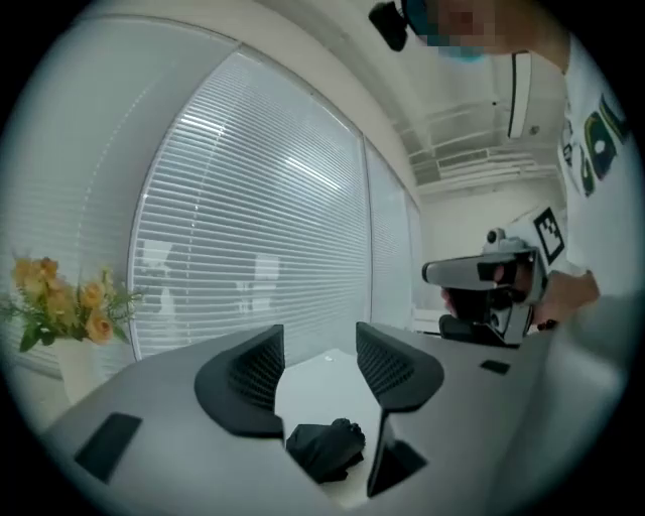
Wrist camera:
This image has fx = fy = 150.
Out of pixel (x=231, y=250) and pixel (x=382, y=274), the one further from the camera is pixel (x=382, y=274).
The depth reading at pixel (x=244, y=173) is 17.4 inches.
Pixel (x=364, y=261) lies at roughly 37.2 inches from the camera.
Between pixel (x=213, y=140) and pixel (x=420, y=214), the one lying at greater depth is pixel (x=420, y=214).
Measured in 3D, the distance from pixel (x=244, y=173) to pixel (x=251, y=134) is 7.2 inches.
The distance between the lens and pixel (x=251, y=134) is 17.8 inches.
